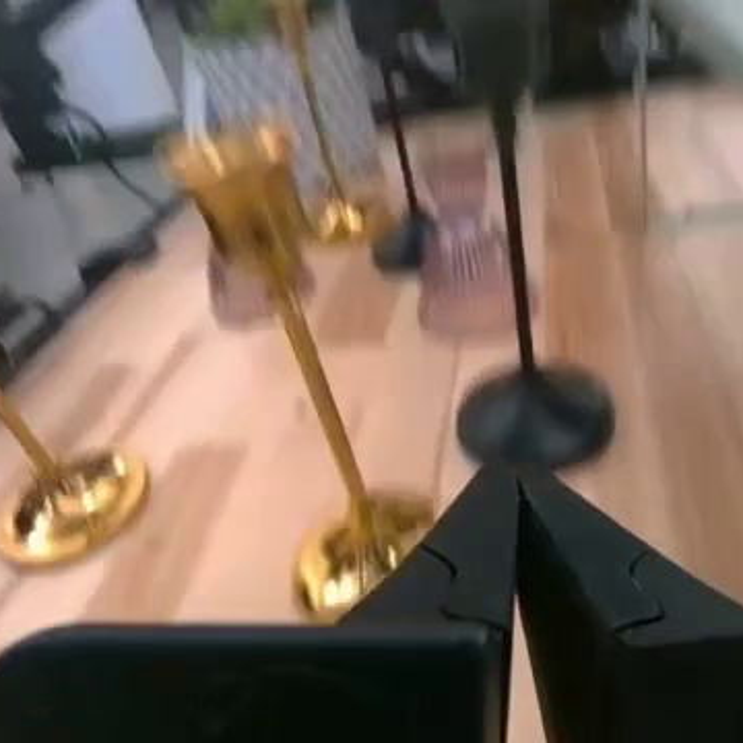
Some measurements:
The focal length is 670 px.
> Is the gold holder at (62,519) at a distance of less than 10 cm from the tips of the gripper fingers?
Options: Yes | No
No
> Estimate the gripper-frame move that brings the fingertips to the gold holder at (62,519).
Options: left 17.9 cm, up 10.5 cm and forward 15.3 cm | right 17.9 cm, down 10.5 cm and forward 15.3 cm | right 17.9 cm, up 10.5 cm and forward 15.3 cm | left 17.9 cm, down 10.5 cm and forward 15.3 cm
left 17.9 cm, down 10.5 cm and forward 15.3 cm
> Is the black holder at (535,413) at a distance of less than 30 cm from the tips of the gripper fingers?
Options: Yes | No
Yes
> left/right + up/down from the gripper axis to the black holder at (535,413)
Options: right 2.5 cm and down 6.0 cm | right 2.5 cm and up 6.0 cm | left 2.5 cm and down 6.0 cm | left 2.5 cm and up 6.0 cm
right 2.5 cm and down 6.0 cm
